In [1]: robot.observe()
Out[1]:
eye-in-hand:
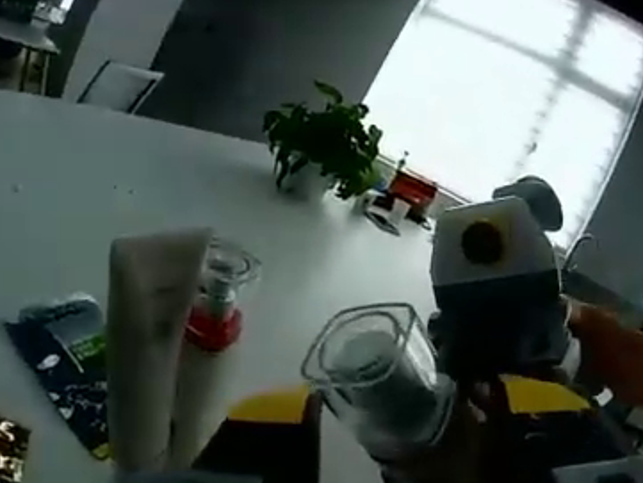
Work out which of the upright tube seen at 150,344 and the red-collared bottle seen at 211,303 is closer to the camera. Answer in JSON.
{"value": "upright tube"}

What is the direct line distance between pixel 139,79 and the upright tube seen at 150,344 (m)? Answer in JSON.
{"value_m": 1.358}

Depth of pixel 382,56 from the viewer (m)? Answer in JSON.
{"value_m": 2.415}

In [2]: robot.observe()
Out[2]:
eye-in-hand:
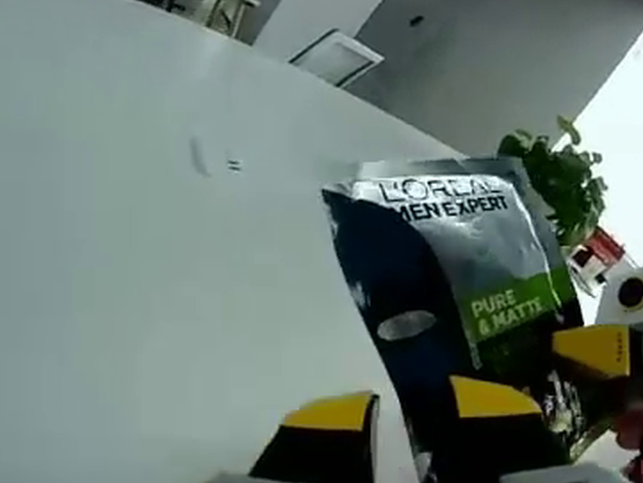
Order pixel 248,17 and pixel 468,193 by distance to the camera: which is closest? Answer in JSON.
{"value": "pixel 468,193"}

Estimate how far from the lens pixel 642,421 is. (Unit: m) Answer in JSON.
{"value_m": 0.153}

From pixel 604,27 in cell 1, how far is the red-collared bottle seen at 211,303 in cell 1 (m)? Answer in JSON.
{"value_m": 2.914}

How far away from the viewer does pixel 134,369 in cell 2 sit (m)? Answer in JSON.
{"value_m": 0.175}

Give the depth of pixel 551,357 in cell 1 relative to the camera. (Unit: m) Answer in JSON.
{"value_m": 0.140}

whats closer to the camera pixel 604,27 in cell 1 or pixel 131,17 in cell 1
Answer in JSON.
{"value": "pixel 604,27 in cell 1"}

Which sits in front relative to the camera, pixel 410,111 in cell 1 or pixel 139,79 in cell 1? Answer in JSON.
{"value": "pixel 139,79 in cell 1"}

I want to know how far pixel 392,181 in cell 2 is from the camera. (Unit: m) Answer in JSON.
{"value_m": 0.133}

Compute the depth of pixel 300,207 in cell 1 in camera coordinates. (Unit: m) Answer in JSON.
{"value_m": 1.032}

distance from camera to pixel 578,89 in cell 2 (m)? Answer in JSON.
{"value_m": 1.914}

